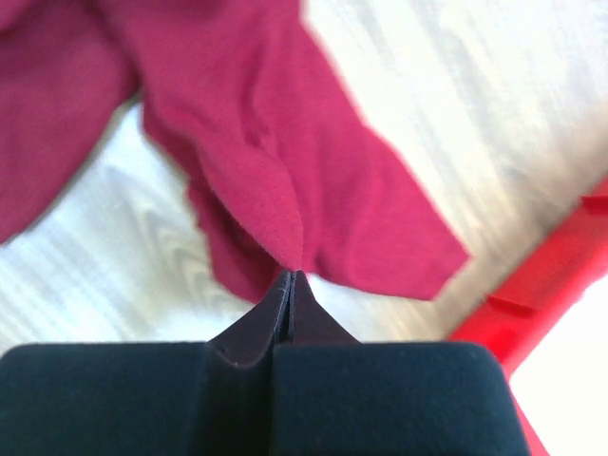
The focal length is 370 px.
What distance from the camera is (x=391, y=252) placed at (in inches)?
11.36

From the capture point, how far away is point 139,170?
23.2 centimetres

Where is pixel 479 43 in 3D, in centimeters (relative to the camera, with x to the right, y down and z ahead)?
(14.8, -16.0, 31.6)

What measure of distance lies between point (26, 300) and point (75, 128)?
0.10 meters

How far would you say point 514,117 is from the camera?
1.104 ft

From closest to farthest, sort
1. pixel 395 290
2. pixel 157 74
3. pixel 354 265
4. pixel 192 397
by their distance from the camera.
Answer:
pixel 192 397 < pixel 157 74 < pixel 354 265 < pixel 395 290

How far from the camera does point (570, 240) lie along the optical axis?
1.077 feet

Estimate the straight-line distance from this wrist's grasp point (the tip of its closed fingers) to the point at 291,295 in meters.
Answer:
0.03

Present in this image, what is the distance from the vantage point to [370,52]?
0.924ft

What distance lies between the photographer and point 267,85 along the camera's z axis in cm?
24.0

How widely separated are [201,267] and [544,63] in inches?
14.06

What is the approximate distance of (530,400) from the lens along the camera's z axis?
1.133 feet

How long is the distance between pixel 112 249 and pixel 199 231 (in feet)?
0.17

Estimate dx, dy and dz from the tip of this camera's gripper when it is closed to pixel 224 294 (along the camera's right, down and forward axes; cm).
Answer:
(-5.0, 2.5, 10.7)

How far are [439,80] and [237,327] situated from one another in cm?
28.8

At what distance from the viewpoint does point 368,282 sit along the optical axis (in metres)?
0.28

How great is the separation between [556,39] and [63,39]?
1.323 ft

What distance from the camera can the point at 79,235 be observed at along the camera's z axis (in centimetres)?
22.3

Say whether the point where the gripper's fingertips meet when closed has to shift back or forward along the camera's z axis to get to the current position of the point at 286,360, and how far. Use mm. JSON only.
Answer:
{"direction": "back", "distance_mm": 110}

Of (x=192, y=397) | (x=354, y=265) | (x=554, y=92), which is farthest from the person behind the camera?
(x=554, y=92)

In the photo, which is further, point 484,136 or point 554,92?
point 554,92

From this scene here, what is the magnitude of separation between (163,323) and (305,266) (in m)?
0.10

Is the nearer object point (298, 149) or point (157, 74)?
point (157, 74)

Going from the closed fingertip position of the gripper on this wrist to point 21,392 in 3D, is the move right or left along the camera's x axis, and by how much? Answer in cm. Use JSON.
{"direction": "left", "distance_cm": 1.9}

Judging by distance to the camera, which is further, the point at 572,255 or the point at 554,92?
the point at 554,92

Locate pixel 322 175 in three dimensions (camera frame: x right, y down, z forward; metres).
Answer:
(0.011, -0.038, 0.260)

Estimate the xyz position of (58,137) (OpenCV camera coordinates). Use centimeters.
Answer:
(-13.7, -5.1, 20.4)
